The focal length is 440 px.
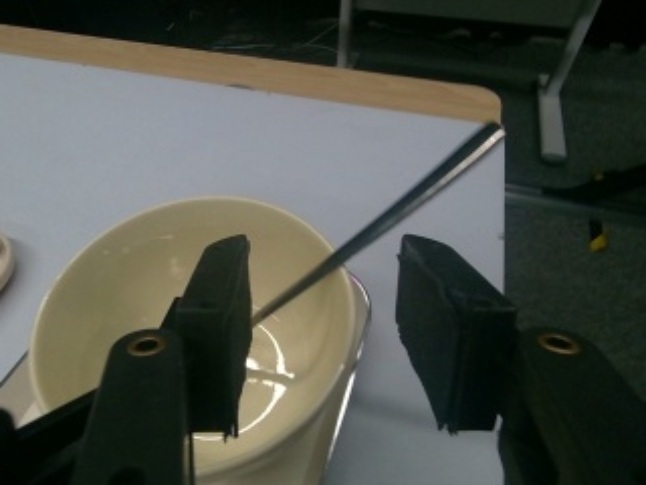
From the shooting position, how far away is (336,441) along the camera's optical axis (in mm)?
189

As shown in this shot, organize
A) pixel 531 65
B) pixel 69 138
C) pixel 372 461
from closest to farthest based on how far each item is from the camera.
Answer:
pixel 372 461
pixel 69 138
pixel 531 65

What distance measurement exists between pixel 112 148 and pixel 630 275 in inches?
48.56

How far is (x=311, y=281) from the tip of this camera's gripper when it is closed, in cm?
6.6

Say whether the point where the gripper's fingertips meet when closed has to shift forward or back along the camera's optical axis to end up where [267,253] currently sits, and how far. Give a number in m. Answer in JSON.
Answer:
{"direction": "forward", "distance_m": 0.093}

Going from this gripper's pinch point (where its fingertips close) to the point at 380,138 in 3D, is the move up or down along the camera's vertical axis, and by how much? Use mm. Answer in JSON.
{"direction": "up", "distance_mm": 89}

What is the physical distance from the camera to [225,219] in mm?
205

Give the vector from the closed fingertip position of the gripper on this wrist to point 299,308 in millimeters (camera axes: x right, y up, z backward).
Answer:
(-10, -24, -93)

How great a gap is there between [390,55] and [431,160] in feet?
5.40

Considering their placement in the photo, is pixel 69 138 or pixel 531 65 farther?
pixel 531 65

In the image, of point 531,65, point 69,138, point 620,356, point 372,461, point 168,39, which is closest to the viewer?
point 372,461

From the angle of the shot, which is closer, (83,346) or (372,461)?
(83,346)

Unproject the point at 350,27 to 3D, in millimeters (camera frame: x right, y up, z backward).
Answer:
(95, 771, -1581)

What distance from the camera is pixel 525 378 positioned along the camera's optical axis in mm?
65

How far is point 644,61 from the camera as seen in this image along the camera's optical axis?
1.87 m

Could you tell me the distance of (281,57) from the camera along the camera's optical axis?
175.7 centimetres

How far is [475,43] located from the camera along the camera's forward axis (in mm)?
1927

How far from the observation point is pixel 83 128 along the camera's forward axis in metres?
0.35

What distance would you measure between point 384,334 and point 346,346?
88 mm

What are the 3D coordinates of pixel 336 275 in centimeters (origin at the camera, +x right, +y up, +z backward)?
(0.5, -1.3, -17.8)

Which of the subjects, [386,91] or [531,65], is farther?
[531,65]

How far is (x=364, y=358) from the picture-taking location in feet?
0.75

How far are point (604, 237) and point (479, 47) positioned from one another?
1.06 metres

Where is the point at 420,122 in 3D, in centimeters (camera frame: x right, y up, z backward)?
(8.0, 10.0, -37.2)

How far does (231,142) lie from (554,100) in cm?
155.7

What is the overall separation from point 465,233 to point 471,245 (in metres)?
0.01

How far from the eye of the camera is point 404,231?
28.9cm
